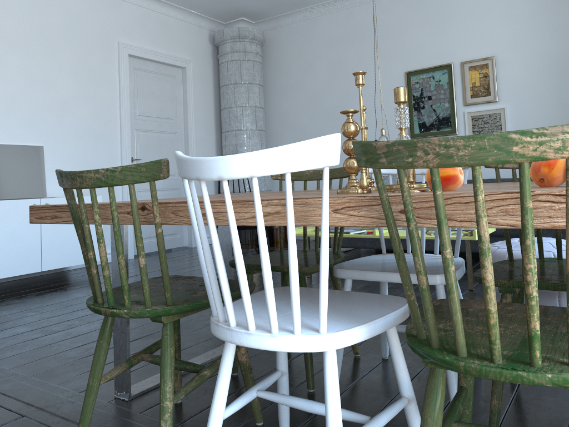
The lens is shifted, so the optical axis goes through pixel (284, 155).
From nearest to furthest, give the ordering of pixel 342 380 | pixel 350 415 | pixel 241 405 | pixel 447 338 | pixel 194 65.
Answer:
pixel 447 338
pixel 350 415
pixel 241 405
pixel 342 380
pixel 194 65

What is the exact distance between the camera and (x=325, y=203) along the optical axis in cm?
96

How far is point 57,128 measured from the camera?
4920mm

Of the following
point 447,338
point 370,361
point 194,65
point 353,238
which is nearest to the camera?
point 447,338

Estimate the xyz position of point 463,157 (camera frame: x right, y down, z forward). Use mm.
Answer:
(283, 3, 773)

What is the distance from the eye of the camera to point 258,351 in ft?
7.31

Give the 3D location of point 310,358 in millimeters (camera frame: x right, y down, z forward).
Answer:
(94, 743, 1785)

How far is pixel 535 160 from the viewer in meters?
0.73

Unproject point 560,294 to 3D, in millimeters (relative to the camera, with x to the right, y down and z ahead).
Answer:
(1345, 677, 2380)

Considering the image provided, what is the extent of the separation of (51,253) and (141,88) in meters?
2.38

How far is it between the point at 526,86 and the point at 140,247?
16.2 ft

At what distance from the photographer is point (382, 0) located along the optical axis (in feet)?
19.9

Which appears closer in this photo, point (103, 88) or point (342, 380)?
point (342, 380)

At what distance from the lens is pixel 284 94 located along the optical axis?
6.85 metres

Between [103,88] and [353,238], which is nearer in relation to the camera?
[353,238]

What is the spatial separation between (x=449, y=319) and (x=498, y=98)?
475 centimetres

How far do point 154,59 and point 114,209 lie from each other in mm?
5046

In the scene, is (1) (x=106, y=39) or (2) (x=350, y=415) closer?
(2) (x=350, y=415)

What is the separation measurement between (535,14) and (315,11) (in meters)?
2.68

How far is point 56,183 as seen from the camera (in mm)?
4865

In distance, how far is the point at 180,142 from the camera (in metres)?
6.36

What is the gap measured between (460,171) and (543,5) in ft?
15.5

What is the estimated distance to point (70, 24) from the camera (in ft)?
16.8
